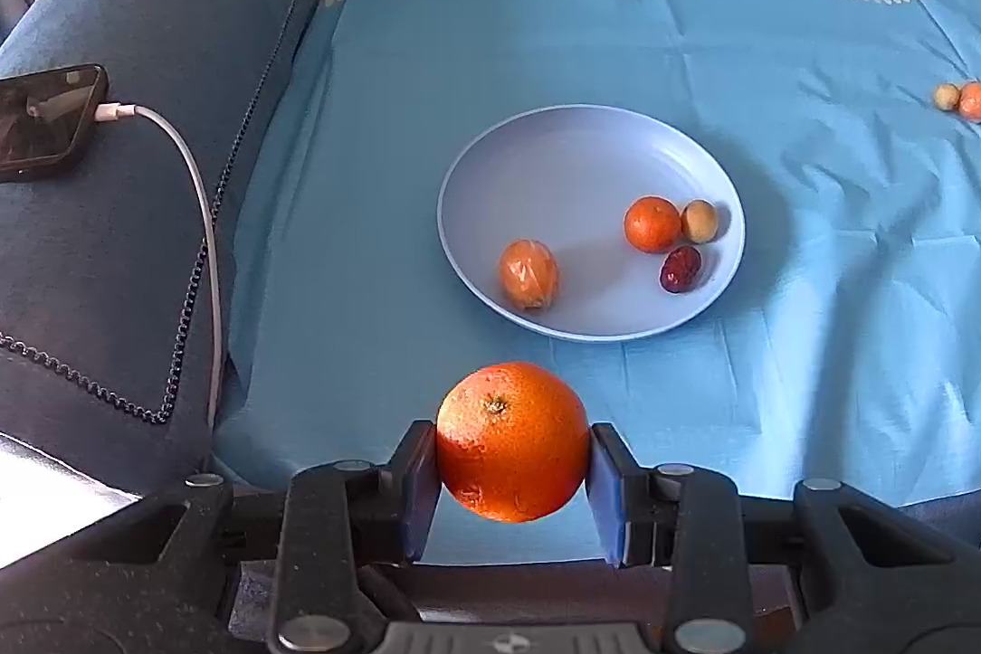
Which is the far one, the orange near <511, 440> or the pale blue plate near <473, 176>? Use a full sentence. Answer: In terms of distance to the camera, between the orange near <511, 440> and the pale blue plate near <473, 176> the larger belongs to the pale blue plate.
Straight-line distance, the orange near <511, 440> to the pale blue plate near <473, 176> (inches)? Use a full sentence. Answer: From the orange near <511, 440> to the pale blue plate near <473, 176> it is 13.0 inches.
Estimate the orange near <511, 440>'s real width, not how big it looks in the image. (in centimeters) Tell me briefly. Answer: The true width of the orange near <511, 440> is 3.3 centimeters.
